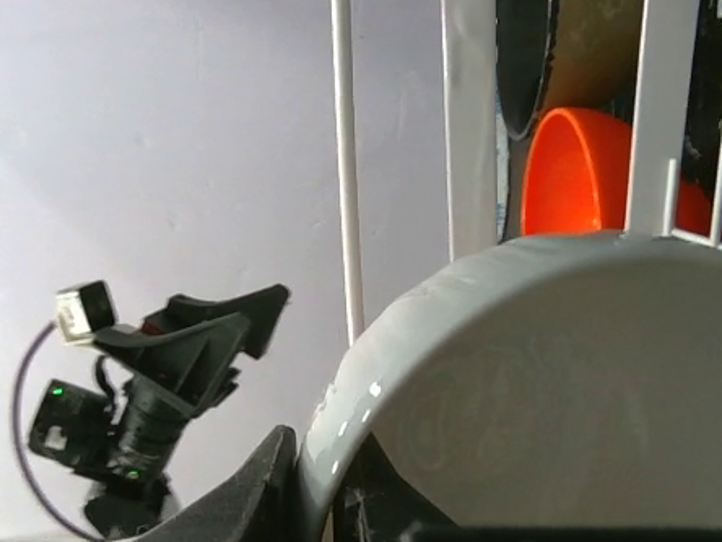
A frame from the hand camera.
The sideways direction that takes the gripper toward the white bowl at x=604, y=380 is right.
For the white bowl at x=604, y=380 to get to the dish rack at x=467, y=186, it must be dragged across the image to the left.
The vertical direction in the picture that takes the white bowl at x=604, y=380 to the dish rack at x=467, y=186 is up.
